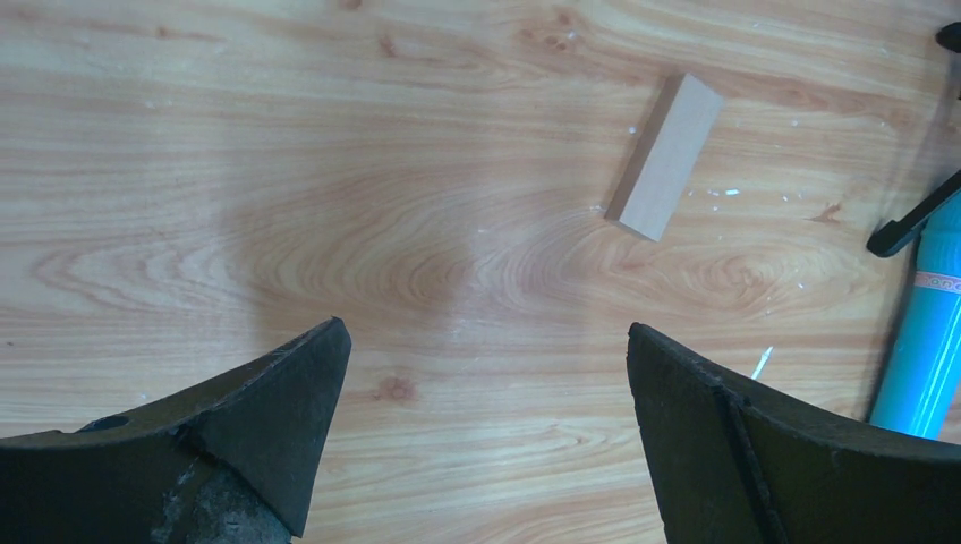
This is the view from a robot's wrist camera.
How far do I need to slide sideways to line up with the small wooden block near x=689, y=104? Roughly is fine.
right 9 cm
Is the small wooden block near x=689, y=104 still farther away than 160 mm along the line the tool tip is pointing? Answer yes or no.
no
